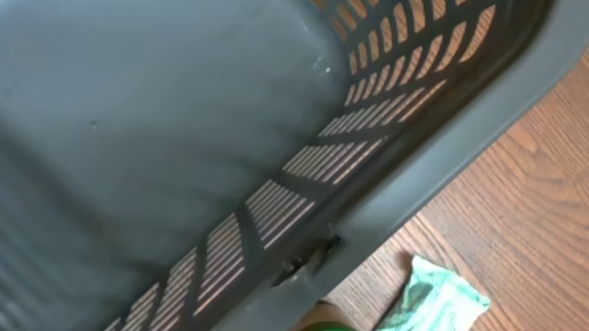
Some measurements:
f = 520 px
The spot at pixel column 161, row 179 — depth? I need it in centimeters. Answer in a sentence.
The picture puts the spot at pixel column 161, row 179 at a depth of 42.4 cm.
Is the spot at pixel column 99, row 191 more than 20 cm from where the picture was taken?
yep
Can you tell how far the spot at pixel column 245, row 140 is from the camera? I need it in centimeters. Answer in a sentence.
Relative to the camera, the spot at pixel column 245, row 140 sits at a depth of 42.9 cm.
How distant is the spot at pixel column 161, row 179 from the spot at pixel column 395, row 24? I need it in centimeters. Answer in a sentence.
The estimated distance from the spot at pixel column 161, row 179 to the spot at pixel column 395, row 24 is 22.1 cm.
Looking at this photo, would you say the spot at pixel column 395, row 24 is nearer to the camera than the spot at pixel column 15, row 320?
yep
